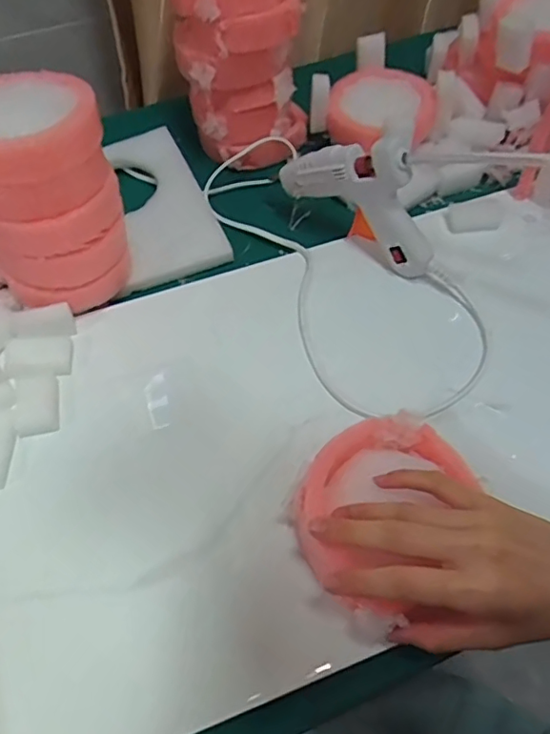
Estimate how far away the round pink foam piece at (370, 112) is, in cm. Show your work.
Edges: (327, 109), (437, 109)
Physical size ≈ 10.5 cm
Size in pixels = 437 − 327 = 110 px
Focal length ≈ 570 px
Depth = focal length × physical size / size in pixels = 570 × 10.5 / 110 = 54.4 cm
